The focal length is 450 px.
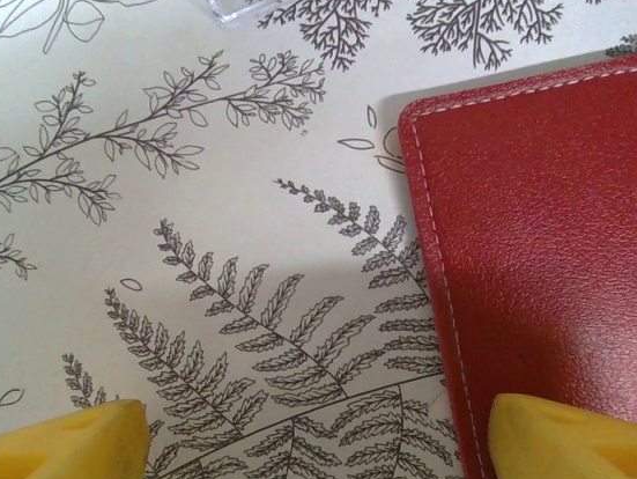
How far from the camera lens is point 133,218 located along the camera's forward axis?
10.2 centimetres

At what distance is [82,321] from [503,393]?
93 millimetres

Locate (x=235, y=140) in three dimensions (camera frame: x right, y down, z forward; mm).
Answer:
(-19, -22, 102)

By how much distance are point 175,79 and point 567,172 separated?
88 millimetres

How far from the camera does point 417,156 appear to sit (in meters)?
0.10

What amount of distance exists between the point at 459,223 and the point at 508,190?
0.040 feet

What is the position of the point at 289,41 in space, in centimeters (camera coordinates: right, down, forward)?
(-0.7, -4.5, 10.2)

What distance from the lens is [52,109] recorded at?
104 millimetres

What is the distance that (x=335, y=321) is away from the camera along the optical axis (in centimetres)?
9.9

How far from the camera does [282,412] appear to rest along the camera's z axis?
98 mm

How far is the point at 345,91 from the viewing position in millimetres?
101

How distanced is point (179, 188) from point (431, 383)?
7.1 centimetres

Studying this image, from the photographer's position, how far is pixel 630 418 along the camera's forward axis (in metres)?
0.09

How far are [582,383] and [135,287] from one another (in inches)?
3.86

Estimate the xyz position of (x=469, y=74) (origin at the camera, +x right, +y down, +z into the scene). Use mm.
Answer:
(33, -36, 100)

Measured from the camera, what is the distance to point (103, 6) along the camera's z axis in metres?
0.10

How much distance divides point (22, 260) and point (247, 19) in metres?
0.08

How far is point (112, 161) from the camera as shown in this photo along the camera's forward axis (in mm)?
103
